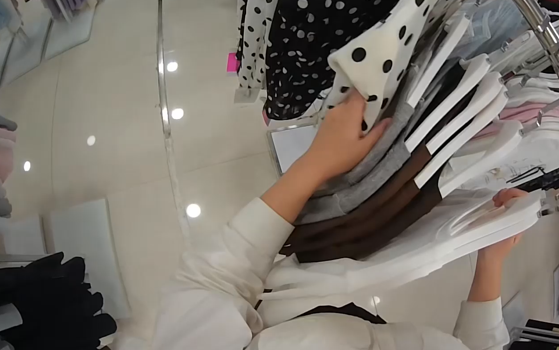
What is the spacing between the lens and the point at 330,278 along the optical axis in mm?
226

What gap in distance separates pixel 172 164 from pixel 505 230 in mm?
1417

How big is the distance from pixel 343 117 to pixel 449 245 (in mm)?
173

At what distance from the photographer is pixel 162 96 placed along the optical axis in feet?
4.75

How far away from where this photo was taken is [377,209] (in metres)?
0.28

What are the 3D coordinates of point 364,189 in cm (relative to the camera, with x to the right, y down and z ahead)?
(8.8, 1.5, 27.3)

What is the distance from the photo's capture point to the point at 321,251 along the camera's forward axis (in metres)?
0.34

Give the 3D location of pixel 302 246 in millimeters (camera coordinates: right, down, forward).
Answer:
(32, 102, 383)

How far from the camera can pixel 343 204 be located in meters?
0.29

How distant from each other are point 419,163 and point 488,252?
16.9 centimetres

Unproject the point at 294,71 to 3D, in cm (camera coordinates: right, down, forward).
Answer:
(2.7, -20.6, 52.1)

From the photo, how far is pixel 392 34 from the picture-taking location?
0.22m

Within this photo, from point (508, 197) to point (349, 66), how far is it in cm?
26.7

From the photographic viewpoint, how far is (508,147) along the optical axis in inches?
8.17

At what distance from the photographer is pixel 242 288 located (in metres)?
0.33

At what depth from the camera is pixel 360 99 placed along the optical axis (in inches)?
11.09

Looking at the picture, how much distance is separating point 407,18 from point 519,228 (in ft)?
0.78
